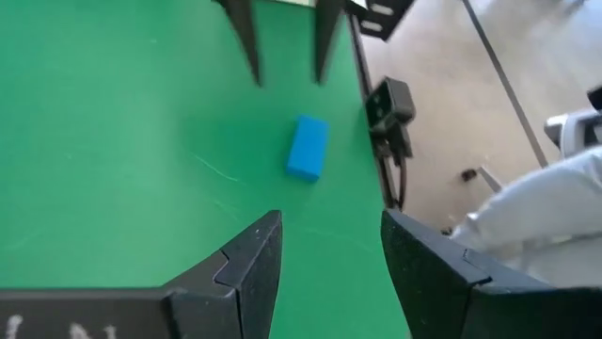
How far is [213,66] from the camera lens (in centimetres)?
30.4

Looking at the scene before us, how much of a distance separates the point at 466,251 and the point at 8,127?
0.299 m

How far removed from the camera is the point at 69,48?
265 millimetres

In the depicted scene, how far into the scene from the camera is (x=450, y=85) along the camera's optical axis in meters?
1.758

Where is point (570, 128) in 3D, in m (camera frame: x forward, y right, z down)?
(0.999, 0.887, -0.146)

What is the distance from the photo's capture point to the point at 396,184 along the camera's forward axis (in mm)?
307

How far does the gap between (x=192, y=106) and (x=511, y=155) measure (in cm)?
181.1

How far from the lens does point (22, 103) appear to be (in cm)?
23.1

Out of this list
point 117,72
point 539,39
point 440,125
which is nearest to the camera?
point 117,72

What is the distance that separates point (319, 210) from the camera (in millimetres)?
264

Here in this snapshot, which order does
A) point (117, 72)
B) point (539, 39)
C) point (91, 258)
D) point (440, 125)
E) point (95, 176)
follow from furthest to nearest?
point (539, 39), point (440, 125), point (117, 72), point (95, 176), point (91, 258)

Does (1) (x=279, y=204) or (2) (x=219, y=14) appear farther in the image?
(2) (x=219, y=14)

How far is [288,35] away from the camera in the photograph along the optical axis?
359 millimetres

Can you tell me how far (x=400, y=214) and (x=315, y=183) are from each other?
17.8 centimetres

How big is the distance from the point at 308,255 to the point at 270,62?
20.9 cm

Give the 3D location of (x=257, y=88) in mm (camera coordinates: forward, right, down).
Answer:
(308, -47, -85)

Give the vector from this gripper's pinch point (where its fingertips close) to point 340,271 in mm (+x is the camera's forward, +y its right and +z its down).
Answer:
(134, 20, 60)

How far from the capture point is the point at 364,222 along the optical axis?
0.271m

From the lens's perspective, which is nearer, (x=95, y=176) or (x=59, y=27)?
(x=95, y=176)

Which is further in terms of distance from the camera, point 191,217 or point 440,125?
point 440,125

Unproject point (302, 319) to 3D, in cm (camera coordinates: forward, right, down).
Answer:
(21.9, -0.1, 10.6)

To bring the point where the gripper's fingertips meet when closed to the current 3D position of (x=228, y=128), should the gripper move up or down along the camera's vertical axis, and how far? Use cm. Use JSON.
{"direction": "up", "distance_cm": 5.9}

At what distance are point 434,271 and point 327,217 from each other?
19.4 cm

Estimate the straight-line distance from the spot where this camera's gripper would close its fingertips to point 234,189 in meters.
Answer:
0.156

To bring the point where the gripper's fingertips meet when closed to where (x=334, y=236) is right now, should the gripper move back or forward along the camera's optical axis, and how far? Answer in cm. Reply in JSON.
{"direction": "forward", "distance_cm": 14.7}

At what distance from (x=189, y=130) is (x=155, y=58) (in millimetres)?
86

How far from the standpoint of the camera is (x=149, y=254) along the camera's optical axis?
20.9cm
